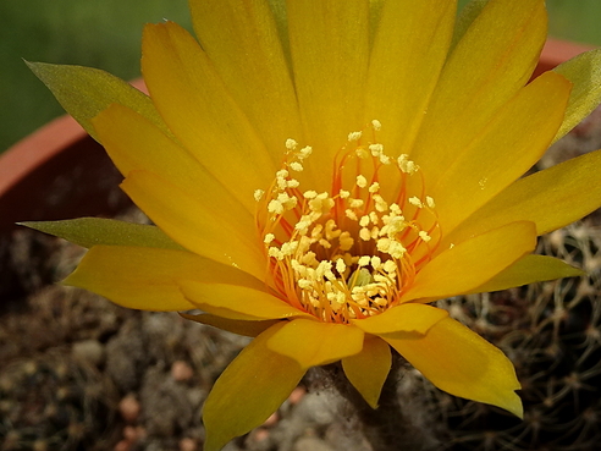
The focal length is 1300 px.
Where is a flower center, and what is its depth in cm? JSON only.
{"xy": [346, 231], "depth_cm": 12.5}
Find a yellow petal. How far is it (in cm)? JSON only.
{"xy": [329, 38], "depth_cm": 11.4}
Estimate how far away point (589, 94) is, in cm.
10.8
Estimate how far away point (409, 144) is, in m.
0.118
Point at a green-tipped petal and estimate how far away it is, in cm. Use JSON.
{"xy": [243, 39], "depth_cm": 11.2}
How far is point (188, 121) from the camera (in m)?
0.109
